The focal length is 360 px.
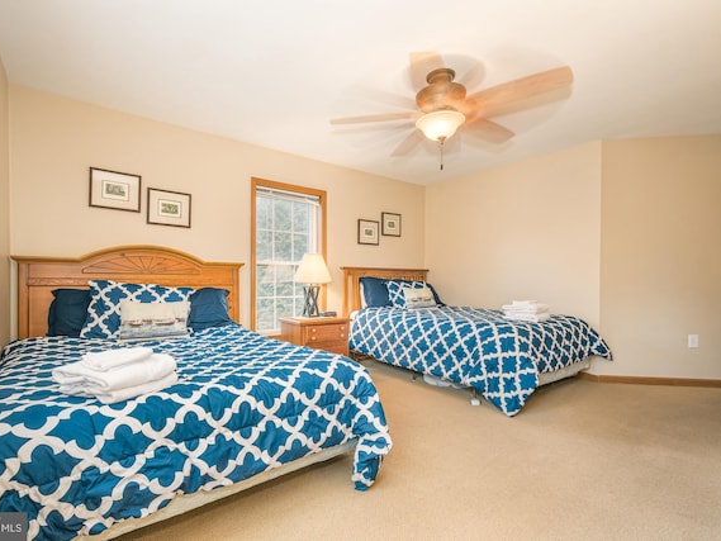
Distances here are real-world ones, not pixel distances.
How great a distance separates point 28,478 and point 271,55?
7.76 feet

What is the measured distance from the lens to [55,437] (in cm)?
110

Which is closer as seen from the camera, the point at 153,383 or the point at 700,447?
the point at 153,383

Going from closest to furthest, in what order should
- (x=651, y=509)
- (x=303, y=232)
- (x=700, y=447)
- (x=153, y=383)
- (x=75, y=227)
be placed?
(x=153, y=383)
(x=651, y=509)
(x=700, y=447)
(x=75, y=227)
(x=303, y=232)

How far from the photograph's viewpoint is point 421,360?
3.44m

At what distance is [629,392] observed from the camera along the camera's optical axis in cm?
345

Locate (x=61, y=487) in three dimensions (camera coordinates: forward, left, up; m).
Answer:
(1.10, 0.93, -0.68)

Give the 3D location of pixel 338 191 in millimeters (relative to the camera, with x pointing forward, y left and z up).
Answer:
(4469, 271, 966)

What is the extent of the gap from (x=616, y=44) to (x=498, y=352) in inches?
83.6

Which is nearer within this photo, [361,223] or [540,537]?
[540,537]

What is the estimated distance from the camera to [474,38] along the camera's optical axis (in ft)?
6.94

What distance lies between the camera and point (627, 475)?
1995 mm

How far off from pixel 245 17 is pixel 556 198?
356cm

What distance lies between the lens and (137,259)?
3015 mm

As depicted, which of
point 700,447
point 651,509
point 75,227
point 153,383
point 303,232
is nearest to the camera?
point 153,383

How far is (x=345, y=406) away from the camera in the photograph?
184 centimetres

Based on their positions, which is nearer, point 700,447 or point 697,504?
point 697,504

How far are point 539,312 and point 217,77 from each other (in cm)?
329

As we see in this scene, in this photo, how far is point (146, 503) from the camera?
4.14 ft

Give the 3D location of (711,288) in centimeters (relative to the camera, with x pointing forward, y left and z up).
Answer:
(370, -341, -17)

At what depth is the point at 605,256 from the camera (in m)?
3.78

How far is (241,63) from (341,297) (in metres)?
2.76

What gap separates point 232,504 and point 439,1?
265 centimetres
